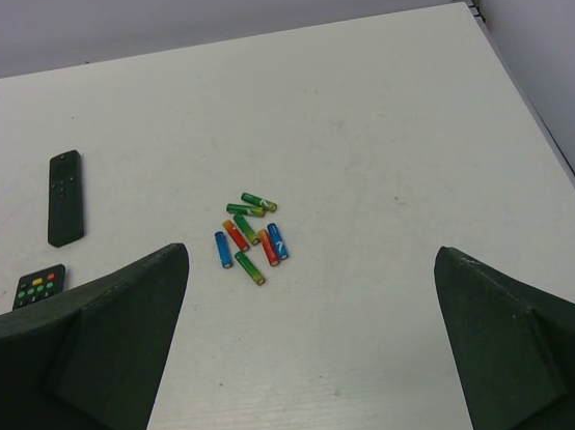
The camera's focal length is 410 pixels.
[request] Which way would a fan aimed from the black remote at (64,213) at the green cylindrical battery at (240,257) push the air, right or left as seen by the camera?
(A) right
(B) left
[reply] (A) right
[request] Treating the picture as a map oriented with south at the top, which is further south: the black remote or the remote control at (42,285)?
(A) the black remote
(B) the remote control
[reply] (A) the black remote
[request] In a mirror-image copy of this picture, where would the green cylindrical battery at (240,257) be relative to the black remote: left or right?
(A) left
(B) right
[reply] (A) left
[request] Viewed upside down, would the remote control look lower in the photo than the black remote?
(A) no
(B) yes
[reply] (A) no
